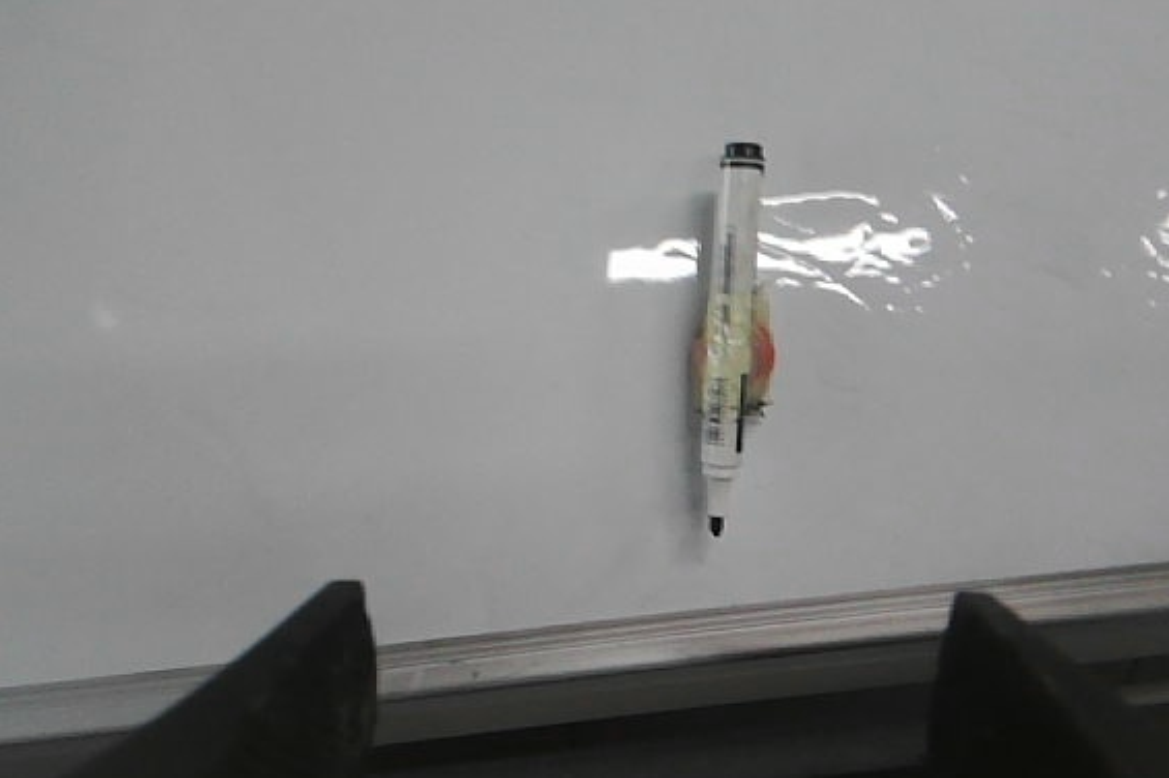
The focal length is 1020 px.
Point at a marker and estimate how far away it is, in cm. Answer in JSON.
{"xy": [725, 400], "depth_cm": 34.5}
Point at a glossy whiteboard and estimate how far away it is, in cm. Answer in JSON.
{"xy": [356, 183], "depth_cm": 35.3}
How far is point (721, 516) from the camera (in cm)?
35.4
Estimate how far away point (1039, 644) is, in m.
0.10
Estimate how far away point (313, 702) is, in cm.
9.3
